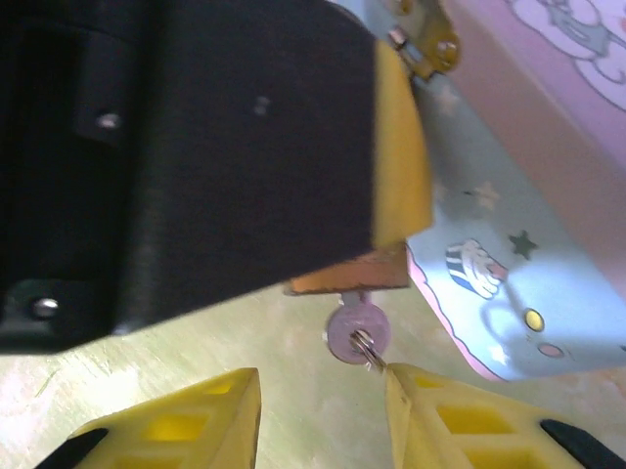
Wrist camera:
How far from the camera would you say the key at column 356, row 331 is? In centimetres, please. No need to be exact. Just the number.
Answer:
10
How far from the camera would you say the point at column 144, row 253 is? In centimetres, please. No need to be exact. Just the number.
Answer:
4
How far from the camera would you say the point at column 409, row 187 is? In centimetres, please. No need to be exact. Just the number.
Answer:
6
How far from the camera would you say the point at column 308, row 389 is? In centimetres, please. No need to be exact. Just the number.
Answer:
15
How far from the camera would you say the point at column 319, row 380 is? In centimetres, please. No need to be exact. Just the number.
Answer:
15
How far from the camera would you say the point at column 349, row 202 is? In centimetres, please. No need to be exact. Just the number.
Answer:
5
